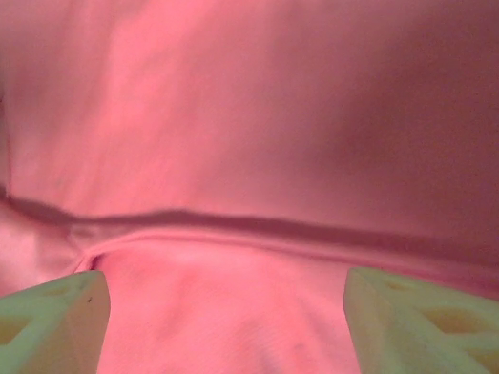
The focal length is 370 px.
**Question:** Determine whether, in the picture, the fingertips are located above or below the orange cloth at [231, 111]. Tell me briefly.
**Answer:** In the picture, the fingertips are below the orange cloth at [231, 111].

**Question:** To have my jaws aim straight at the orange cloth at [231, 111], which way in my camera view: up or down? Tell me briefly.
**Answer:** Direction: up.

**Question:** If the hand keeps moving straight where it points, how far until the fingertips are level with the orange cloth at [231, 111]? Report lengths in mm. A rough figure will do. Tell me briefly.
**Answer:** Roughly 88 mm.

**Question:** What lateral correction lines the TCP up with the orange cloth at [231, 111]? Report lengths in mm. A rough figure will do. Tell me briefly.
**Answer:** About 4 mm to the right, I think.

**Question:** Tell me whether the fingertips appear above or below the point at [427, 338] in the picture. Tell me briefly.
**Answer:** The fingertips appear above the point at [427, 338] in the picture.

